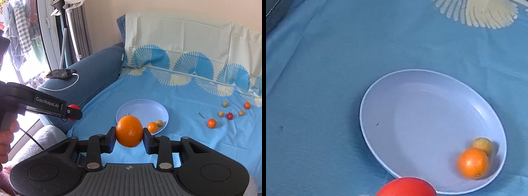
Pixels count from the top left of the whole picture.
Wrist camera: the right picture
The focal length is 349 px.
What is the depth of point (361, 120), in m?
0.394
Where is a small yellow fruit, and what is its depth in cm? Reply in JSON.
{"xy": [483, 145], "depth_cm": 42.8}
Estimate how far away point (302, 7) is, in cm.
51.7
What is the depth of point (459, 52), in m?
0.572
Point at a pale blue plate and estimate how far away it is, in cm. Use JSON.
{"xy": [417, 117], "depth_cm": 45.4}
